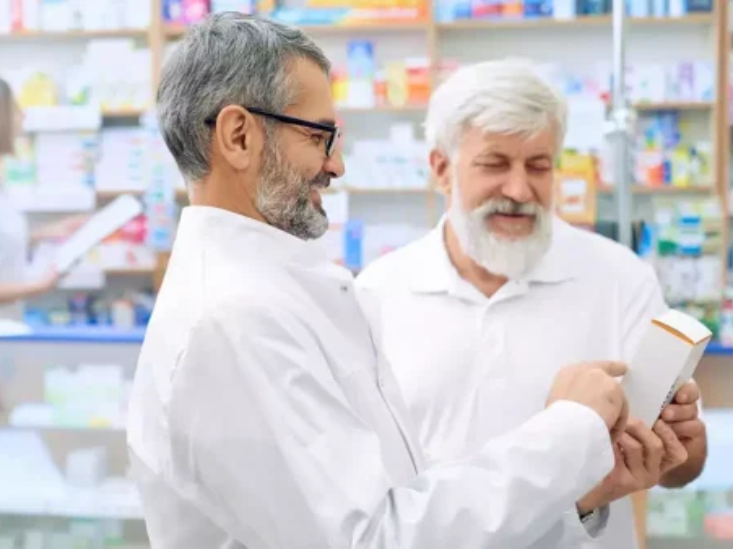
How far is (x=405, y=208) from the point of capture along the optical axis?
619cm

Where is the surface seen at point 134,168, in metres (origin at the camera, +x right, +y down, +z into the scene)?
(-1.25, -0.57, 5.96)

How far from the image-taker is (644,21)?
18.9 feet

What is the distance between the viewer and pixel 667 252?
3.89 m

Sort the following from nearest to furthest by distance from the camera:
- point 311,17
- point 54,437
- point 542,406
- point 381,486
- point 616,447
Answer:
point 381,486
point 616,447
point 542,406
point 54,437
point 311,17

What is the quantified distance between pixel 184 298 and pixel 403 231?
4715 mm

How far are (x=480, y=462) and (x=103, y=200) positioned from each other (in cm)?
522

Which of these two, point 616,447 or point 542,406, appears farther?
point 542,406

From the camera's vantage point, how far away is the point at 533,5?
18.9ft

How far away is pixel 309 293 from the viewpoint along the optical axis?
1.28 meters

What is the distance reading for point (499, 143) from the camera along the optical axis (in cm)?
204

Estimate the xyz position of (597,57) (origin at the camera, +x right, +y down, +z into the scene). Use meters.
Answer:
(1.25, -1.18, 6.03)

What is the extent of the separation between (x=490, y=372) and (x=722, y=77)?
14.2 feet

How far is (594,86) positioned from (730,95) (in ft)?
2.30

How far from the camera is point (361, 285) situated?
2191 millimetres

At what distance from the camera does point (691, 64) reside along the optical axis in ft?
18.9

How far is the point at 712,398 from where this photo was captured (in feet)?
10.2

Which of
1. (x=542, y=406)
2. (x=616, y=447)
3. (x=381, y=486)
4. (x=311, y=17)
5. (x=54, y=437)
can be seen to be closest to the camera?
(x=381, y=486)

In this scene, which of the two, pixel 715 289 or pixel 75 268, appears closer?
pixel 715 289

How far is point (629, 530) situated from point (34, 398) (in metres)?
2.06

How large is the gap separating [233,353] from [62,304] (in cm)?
537

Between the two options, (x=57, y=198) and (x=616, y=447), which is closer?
(x=616, y=447)

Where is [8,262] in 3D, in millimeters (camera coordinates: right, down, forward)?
(-1251, -43, 3892)
